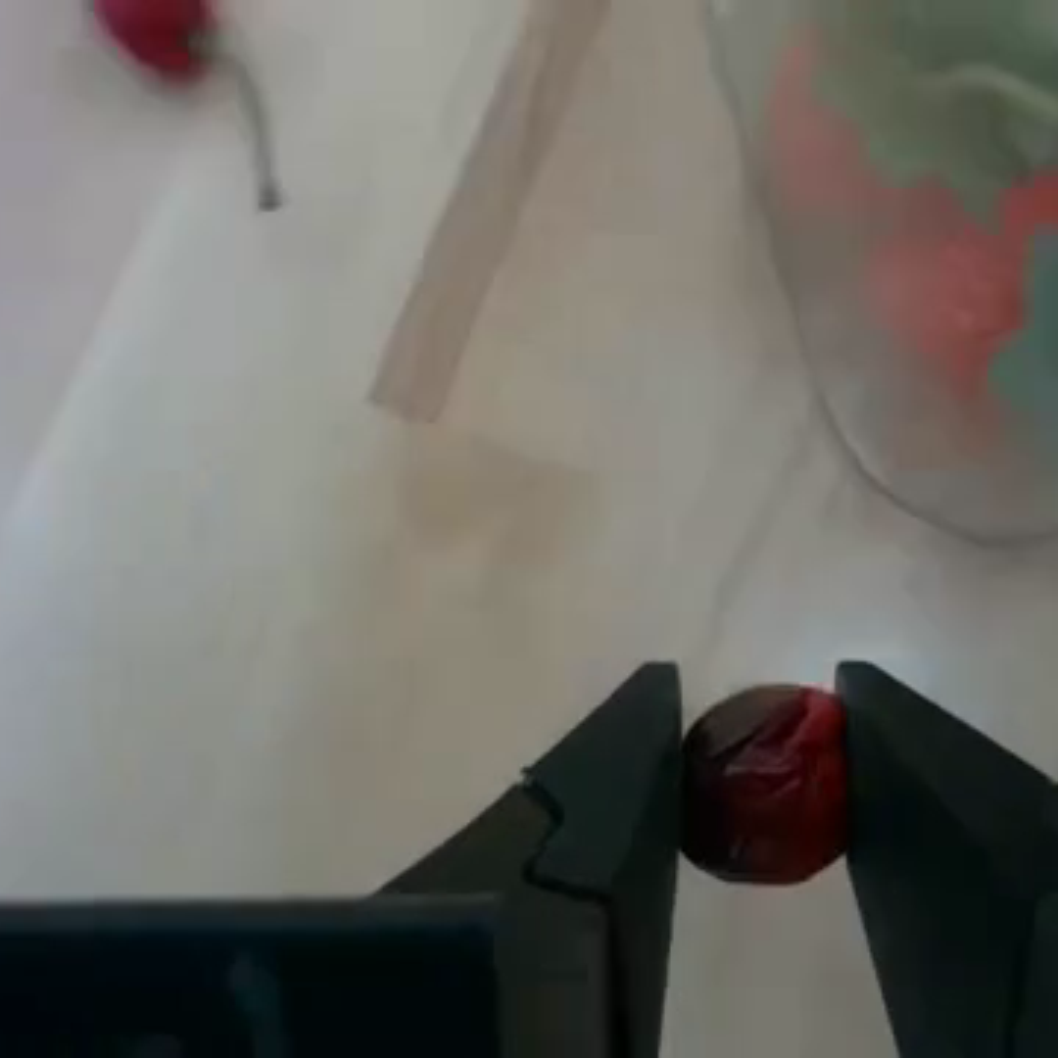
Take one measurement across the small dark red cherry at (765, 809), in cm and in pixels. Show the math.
Physical span ≈ 1.9 cm
Endpoints: (765, 686), (765, 883)
Span in pixels = 883 - 686 = 197 px
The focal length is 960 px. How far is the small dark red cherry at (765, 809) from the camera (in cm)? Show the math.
Distance from the camera = focal length * physical span / span in pixels = 960 * 1.9 / 197 = 9.3 cm
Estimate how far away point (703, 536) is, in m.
0.146
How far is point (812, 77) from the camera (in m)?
0.163
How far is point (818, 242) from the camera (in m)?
0.157
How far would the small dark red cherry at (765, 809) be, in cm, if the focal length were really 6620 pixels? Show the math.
Distance from the camera = focal length * physical span / span in pixels = 6620 * 1.9 / 197 = 63.8 cm
